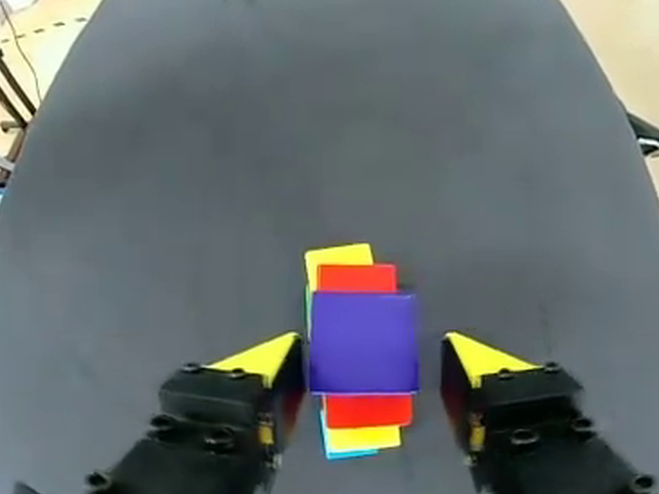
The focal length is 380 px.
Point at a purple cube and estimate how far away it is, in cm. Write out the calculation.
Pixel: (364, 354)
Edge pixels: (310, 343), (415, 343)
Span in the image = 415 - 310 = 105 px
True span ≈ 3.6 cm
Distance = focal length * true span / span in the image = 380 * 3.6 / 105 = 13.0 cm
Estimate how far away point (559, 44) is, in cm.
42.5
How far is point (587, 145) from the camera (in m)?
0.350
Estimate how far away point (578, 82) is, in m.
0.395
